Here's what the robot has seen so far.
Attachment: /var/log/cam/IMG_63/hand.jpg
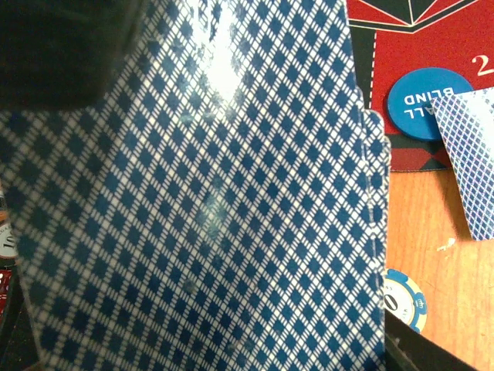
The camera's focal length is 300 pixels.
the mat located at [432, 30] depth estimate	19.8 centimeters.
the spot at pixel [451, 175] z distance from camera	17.5 centimeters.
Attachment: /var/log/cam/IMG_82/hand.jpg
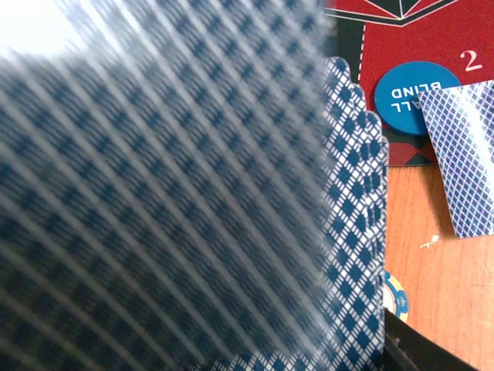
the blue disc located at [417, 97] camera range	17.9 centimeters.
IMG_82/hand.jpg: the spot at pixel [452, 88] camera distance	17.2 centimeters.
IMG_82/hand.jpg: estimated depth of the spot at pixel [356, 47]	20.2 centimeters.
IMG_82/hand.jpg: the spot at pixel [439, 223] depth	16.4 centimeters.
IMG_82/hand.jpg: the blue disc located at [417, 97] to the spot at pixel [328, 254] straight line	16.3 centimeters.
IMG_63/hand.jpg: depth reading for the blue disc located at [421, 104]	18.4 centimeters.
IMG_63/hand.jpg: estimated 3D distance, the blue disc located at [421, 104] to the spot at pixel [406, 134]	2.1 centimeters.
